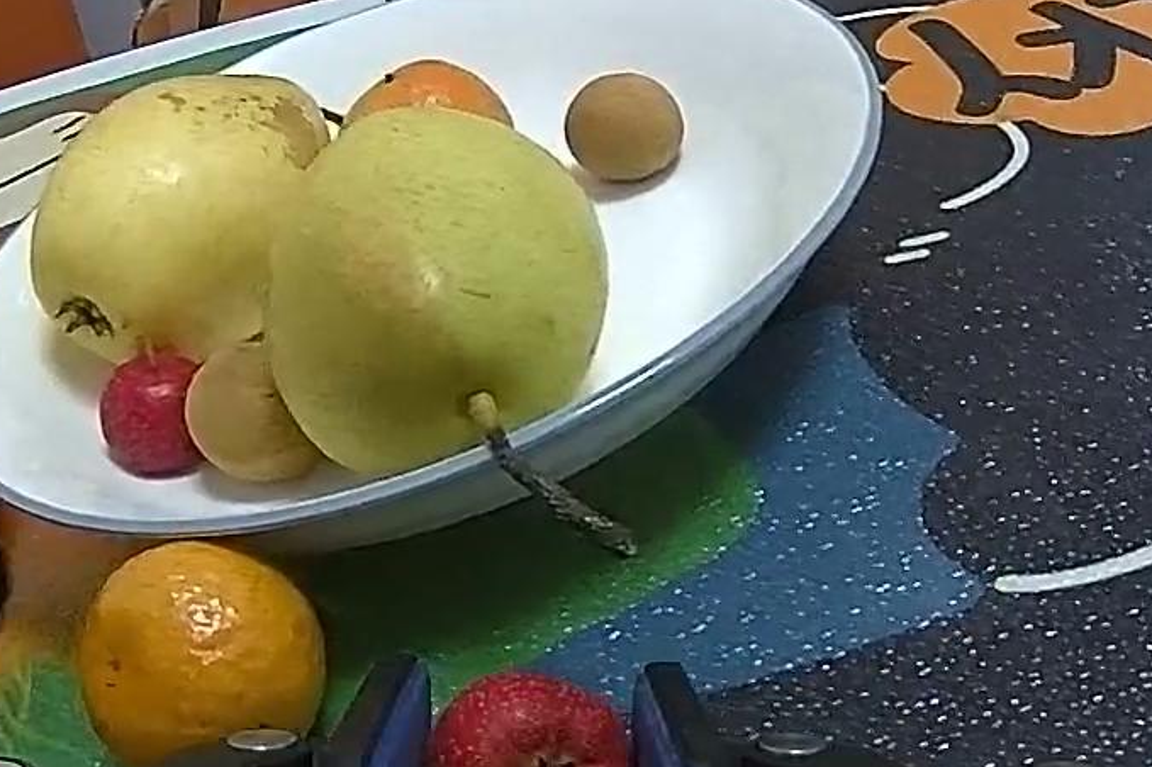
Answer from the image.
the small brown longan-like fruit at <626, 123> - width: 3 centimeters.
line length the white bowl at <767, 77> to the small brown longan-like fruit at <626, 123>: 3 centimeters.
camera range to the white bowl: 27 centimeters.
